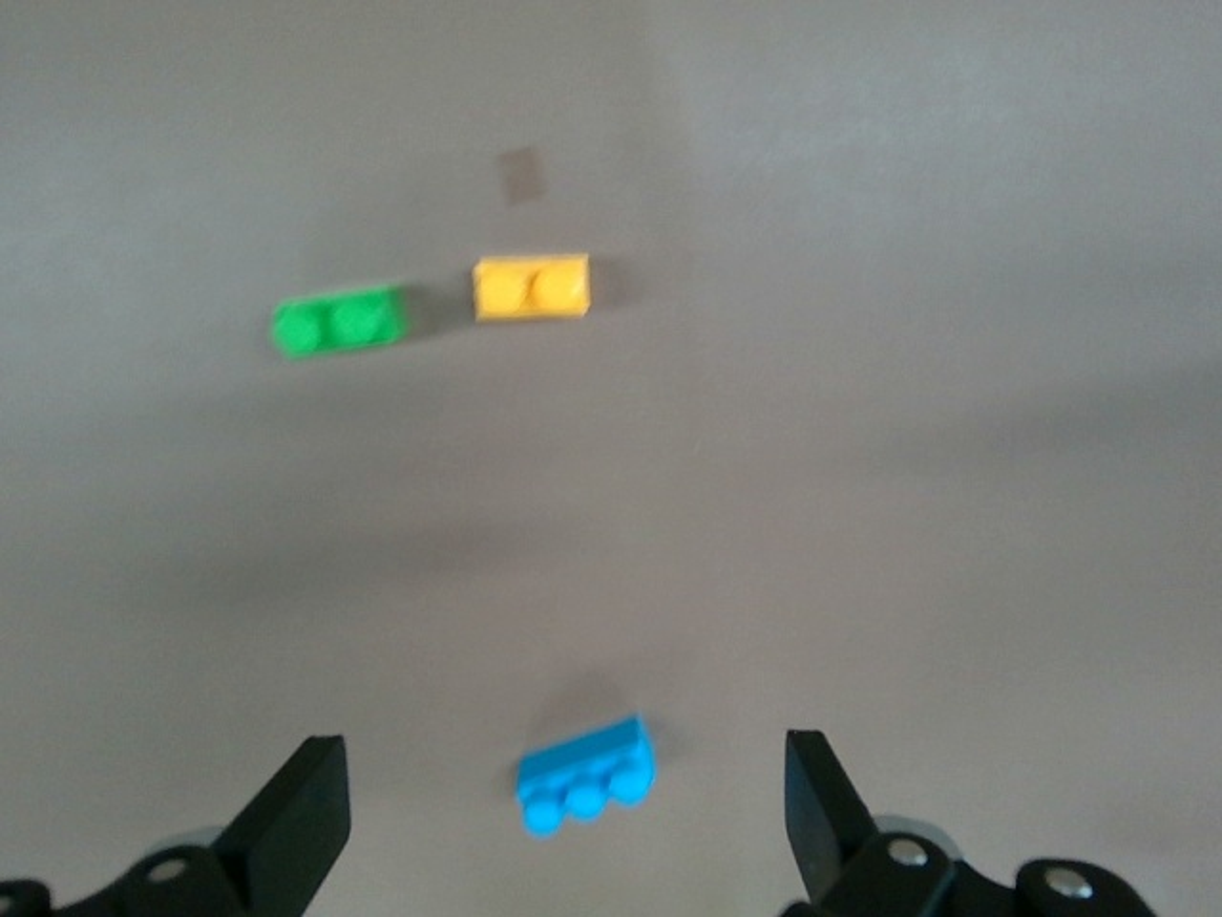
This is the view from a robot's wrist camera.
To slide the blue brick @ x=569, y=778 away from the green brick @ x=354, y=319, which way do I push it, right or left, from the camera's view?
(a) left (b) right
(b)
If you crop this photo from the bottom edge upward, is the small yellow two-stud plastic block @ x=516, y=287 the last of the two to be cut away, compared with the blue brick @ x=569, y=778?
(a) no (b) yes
(b)
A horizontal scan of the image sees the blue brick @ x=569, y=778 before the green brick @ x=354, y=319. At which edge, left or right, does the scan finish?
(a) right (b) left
(b)
